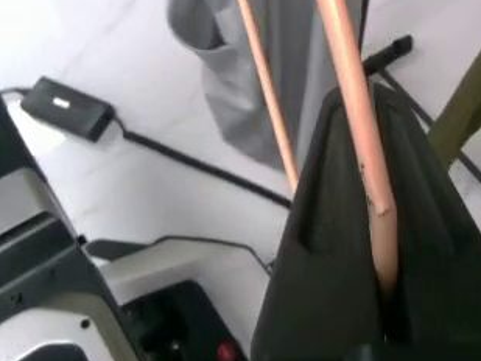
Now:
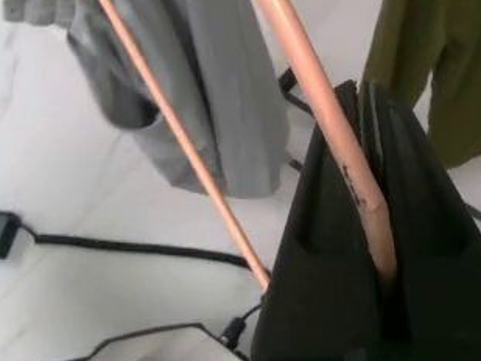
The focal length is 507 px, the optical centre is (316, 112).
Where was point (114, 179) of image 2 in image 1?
[204, 102]
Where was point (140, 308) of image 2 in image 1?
[198, 223]
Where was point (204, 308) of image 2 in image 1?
[255, 236]
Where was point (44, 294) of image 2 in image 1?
[119, 184]
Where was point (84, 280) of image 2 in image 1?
[156, 183]
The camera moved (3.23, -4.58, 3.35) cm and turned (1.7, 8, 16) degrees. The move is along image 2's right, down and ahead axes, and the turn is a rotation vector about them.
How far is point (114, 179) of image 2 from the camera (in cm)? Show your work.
Match in image 1: (204, 102)
Lens distortion: small
Corrected for the turn = (204, 102) rotated by (-1.7, -8, -16) degrees = (132, 159)
Parallax in y = 159 - 179 = -20 px
Pixels from centre = 159 - 112 = 47 px
Depth = (focal length * move down - pixels from centre * move ahead) / parallax = (507 * (-4.58) - 47 * 3.35) / (-20) = (-2322.06 - 157.45) / (-20) = -2479.51 / (-20) = 124.0 cm
